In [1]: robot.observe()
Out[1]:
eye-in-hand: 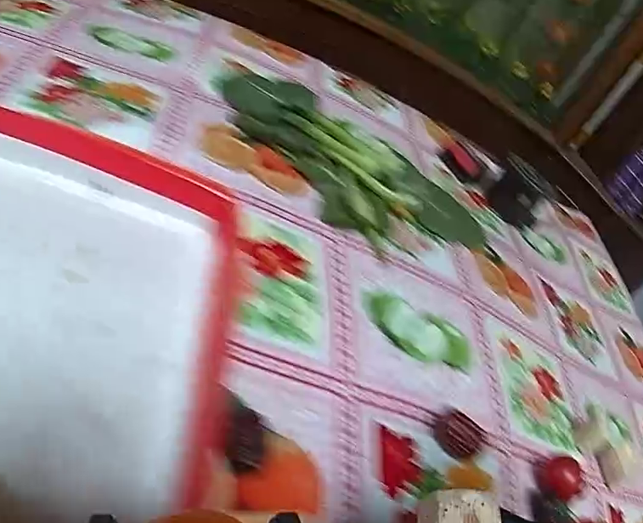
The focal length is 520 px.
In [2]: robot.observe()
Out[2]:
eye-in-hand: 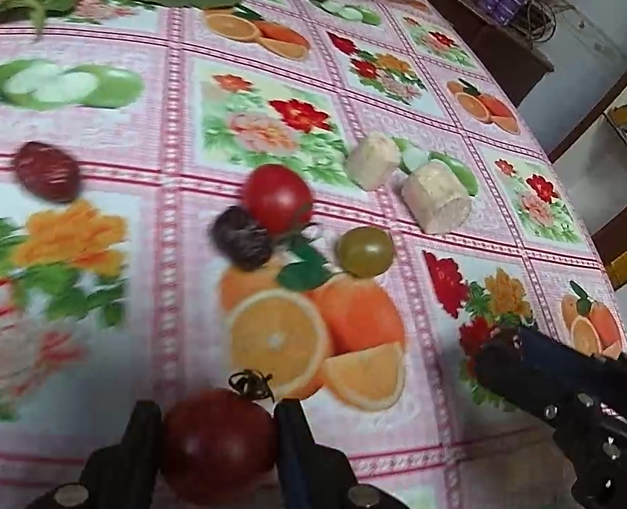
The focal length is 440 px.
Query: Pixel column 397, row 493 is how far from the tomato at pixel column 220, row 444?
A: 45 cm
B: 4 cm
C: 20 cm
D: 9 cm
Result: D
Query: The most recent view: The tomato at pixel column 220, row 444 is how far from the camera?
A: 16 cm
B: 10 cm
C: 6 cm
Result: B
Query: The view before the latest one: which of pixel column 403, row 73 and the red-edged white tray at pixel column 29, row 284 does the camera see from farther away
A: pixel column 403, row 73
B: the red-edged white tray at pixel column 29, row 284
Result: A
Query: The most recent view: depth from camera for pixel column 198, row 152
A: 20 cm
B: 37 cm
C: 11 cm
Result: A
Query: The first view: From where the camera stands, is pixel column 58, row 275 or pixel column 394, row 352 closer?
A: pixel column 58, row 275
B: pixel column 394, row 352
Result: A
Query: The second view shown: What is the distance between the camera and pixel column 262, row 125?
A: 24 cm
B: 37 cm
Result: A
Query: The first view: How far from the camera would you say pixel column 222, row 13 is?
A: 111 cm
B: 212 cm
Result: A
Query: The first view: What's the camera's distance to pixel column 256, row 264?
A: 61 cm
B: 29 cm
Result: B
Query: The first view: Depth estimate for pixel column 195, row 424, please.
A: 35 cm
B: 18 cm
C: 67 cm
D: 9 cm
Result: B
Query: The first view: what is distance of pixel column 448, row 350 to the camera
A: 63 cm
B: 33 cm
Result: B
